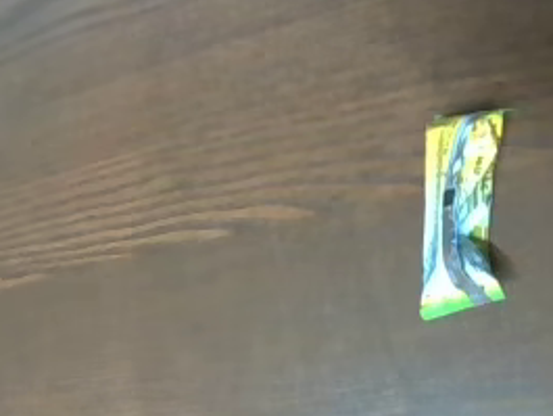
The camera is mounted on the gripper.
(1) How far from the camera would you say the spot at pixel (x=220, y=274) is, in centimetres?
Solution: Around 46.3 cm.
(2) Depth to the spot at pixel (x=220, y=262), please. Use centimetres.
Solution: Around 46.5 cm.
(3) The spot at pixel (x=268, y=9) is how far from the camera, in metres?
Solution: Around 0.494 m.
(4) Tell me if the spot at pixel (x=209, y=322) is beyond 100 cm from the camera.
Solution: Nope.
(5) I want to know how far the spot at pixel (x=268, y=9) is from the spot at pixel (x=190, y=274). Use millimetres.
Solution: Around 199 mm.
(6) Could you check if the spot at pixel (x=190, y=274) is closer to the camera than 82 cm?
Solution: Yep.
